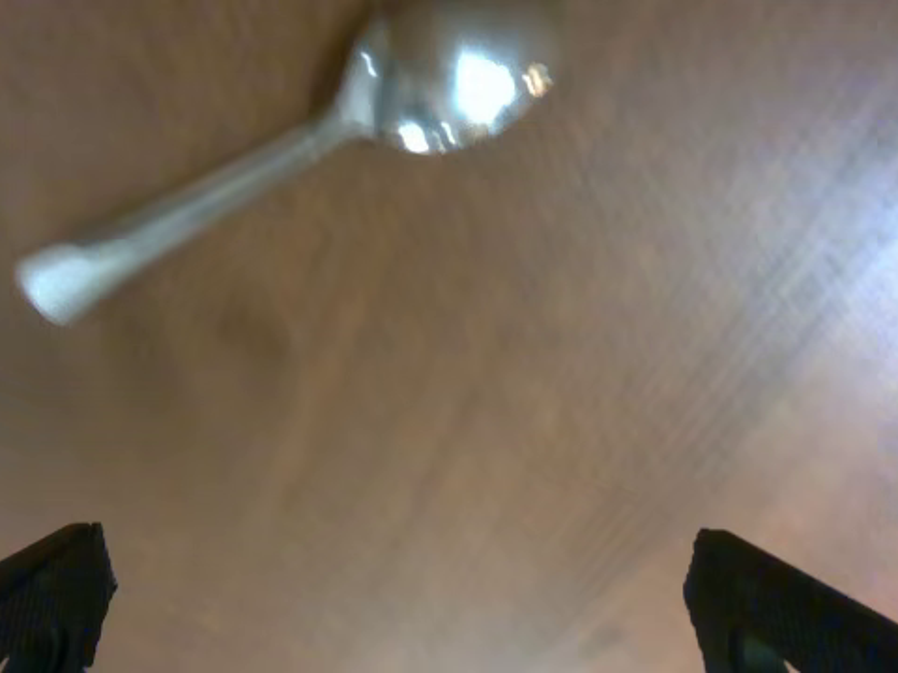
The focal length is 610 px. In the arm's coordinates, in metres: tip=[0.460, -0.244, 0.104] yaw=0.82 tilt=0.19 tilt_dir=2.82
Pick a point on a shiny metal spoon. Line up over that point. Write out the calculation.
Shiny metal spoon: pixel (449, 68)
Where the gripper would land: (421, 357)
Offset right in the image ~ 0.007 m
Offset up in the image ~ 0.088 m
Image right, in the arm's axes = (cos(yaw), sin(yaw)) = (cos(0.82), sin(0.82)) = (0.682, 0.731)
Image up, in the arm's axes = (-sin(yaw), cos(yaw)) = (-0.731, 0.682)
Move = offset right * image right + offset up * image up = 0.007 * (0.682, 0.731) + 0.088 * (-0.731, 0.682) = (-0.060, 0.065) m
New position = tip + move = (0.460, -0.244) + (-0.060, 0.065) = (0.400, -0.179) m
Length of the move = sqrt((-0.060)**2 + 0.065**2) = 0.088 m
Lined up before the move (within 0.02 m)? 0.088 >= 0.02, so no
